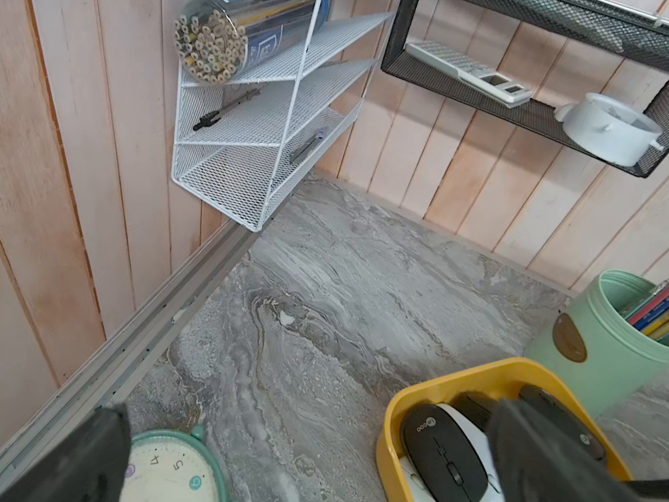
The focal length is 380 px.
[request] Give me the in-plane correction for aiming the gripper at the black mouse at pixel <443, 457>. Report lengths in cm.
[reply] right by 11.9; down by 25.9
[request] Calculate the tool-frame translation, excluding approach, that aligns the gripper with the clock. Report lengths in cm.
[reply] left by 12.2; down by 26.5
[request] How far past the fingertips, in the pointing direction, is the black mouse at pixel <443, 457>, in cm? Number only.
[reply] 14.6
[request] Distance the end effector must still advance to draw even with the clock, in cm? Number only.
[reply] 14.4
